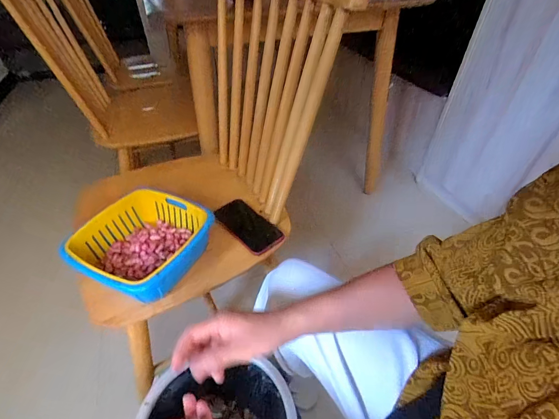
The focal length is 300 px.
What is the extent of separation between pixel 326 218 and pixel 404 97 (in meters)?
0.643

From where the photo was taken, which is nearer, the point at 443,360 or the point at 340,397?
the point at 443,360

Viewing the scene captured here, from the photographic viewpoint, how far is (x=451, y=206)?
1408 mm

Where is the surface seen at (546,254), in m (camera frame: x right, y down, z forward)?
(0.192, 0.032, 0.215)

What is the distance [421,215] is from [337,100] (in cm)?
69.3

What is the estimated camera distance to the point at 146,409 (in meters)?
0.507

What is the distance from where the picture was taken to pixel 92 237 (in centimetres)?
53.3

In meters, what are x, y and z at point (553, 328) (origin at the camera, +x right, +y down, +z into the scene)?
(0.189, 0.083, 0.206)

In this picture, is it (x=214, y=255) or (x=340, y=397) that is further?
(x=214, y=255)

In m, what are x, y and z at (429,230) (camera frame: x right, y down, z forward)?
(0.737, 0.104, 1.470)

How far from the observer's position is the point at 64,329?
98.8 cm

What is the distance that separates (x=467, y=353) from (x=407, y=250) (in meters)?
1.341

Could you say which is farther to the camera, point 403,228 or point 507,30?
point 403,228

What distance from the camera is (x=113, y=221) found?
1.863 feet

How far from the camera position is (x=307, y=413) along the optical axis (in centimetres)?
71.5

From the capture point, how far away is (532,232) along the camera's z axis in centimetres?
22.1

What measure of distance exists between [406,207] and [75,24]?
62.86 inches

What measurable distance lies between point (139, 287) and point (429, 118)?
4.086ft

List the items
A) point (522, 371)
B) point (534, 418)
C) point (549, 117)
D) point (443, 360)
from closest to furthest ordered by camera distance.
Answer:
point (534, 418) < point (522, 371) < point (443, 360) < point (549, 117)

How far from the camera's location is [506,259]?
234 mm

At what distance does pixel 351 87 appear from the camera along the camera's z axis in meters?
1.372

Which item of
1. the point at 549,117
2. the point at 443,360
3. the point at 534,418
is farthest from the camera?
the point at 549,117

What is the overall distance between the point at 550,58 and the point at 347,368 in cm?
96.1
